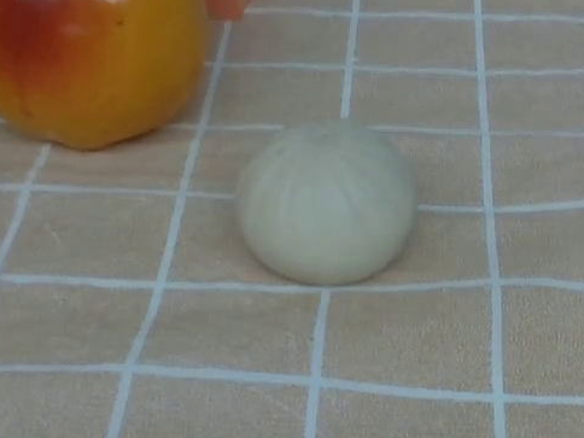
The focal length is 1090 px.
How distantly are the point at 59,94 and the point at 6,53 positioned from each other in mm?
19

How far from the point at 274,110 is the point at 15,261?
0.348 ft

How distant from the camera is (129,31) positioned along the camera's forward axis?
0.33 m

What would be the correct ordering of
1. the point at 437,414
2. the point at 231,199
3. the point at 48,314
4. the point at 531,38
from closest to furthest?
the point at 437,414
the point at 48,314
the point at 231,199
the point at 531,38

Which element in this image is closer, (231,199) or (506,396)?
(506,396)

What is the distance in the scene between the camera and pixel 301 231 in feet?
0.97

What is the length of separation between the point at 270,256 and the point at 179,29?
3.29 inches

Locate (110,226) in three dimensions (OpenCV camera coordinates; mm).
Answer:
(-55, 2, 335)

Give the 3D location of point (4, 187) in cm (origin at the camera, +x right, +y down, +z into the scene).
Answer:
(-9.0, -0.9, 35.1)

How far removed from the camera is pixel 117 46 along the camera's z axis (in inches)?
13.10

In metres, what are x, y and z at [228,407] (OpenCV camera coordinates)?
(-0.016, 0.048, 0.277)

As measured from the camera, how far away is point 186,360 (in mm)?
290

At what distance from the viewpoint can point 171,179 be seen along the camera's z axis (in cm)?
35.1

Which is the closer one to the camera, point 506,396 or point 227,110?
point 506,396

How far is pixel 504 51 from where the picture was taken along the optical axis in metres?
0.41

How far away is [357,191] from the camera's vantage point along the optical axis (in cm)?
29.6

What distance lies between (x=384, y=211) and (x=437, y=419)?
60mm

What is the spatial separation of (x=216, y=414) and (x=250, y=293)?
45 millimetres

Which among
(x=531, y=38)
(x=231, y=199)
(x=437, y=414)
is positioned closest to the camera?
(x=437, y=414)

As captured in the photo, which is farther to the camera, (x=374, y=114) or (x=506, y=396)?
(x=374, y=114)

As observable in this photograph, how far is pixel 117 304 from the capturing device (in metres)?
0.31

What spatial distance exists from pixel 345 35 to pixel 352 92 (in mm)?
38

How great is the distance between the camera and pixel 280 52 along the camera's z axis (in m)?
0.41
